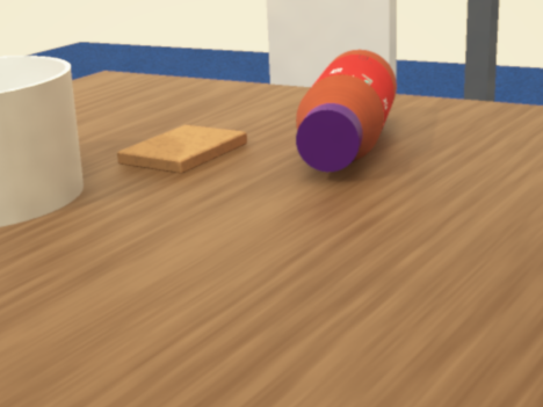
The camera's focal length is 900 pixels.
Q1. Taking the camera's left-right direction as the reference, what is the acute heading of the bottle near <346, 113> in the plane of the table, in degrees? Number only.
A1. 77

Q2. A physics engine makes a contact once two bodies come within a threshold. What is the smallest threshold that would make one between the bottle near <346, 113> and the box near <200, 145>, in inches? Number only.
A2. 1.5

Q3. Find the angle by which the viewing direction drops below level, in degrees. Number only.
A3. 19

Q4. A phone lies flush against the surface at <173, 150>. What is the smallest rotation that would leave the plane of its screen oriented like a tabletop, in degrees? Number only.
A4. 0

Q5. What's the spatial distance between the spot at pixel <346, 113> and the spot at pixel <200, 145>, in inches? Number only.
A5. 3.8

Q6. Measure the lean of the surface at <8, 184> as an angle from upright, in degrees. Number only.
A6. 2

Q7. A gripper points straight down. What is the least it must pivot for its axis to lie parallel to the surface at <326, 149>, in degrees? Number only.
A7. 0

